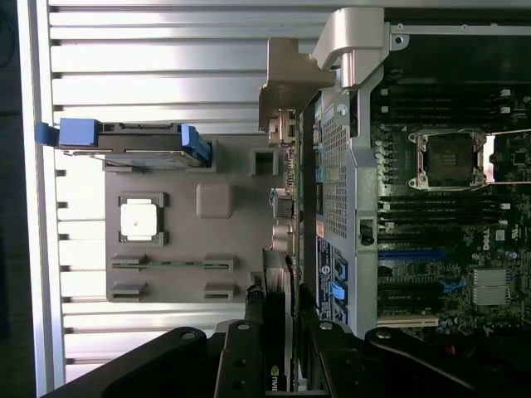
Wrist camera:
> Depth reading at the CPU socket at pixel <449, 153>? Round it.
Approx. 0.40 m
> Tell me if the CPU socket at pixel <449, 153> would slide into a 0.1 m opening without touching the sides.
Yep
